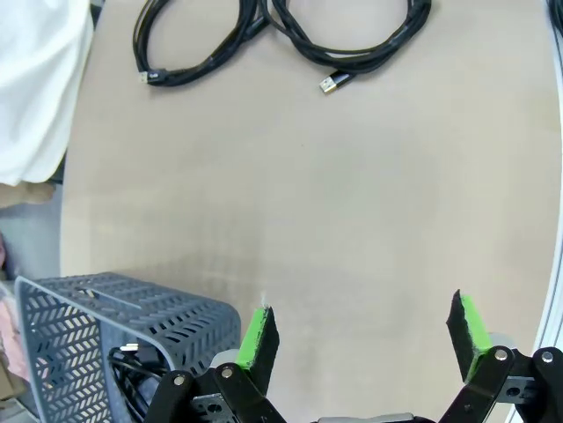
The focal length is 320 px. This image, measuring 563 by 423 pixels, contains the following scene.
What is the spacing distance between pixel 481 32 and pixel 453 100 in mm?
88

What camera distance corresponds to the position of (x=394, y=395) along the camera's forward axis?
0.866ft

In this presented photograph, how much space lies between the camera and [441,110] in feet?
0.819

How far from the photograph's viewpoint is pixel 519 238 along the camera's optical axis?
9.10 inches

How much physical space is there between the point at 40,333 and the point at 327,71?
0.412m

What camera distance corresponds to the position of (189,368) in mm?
203

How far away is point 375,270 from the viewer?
270 mm

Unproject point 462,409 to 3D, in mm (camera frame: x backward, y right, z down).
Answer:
(-60, 45, 48)

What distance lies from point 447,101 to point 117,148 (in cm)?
36.4

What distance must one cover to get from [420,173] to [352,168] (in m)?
0.061

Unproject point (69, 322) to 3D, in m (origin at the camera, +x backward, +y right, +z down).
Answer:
(-0.309, -0.257, 0.128)

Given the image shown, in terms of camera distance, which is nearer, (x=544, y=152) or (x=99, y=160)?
(x=544, y=152)

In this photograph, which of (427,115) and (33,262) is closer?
(427,115)

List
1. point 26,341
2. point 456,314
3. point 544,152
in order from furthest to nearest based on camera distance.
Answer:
point 26,341
point 544,152
point 456,314

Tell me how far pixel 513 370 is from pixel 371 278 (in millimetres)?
197

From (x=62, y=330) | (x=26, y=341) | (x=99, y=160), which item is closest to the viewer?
(x=26, y=341)

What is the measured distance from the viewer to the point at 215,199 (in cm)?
31.1

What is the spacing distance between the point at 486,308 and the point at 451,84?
20.7cm

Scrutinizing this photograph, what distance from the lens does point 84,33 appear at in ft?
1.137

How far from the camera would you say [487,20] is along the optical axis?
22.9cm

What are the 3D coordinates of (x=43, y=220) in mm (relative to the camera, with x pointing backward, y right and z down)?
(-1690, -1576, 26)

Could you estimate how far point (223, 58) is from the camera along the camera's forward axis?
0.295 m

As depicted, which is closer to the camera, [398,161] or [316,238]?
[398,161]
